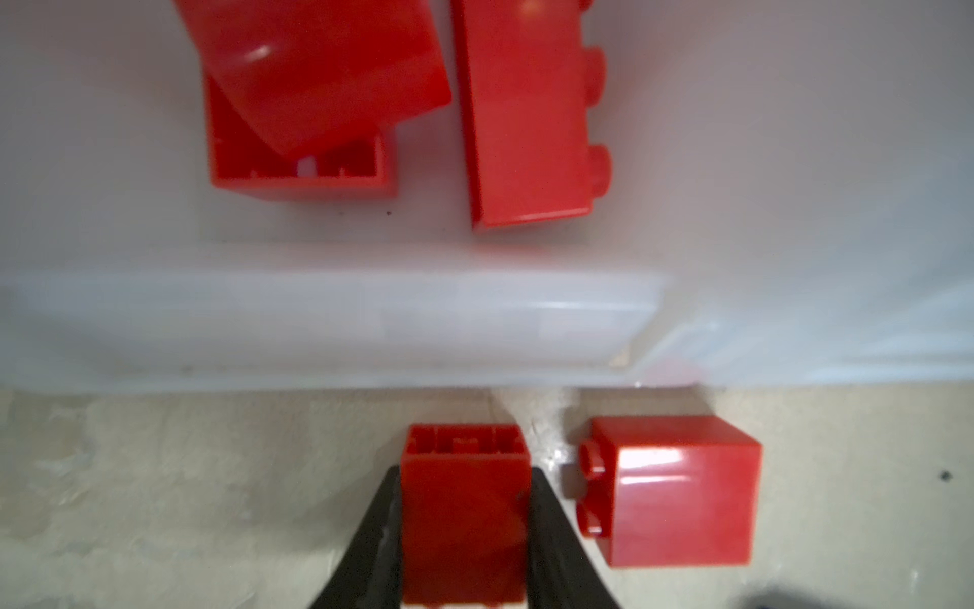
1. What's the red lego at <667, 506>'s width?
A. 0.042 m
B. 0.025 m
A
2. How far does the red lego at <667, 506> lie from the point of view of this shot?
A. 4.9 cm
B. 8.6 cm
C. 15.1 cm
B
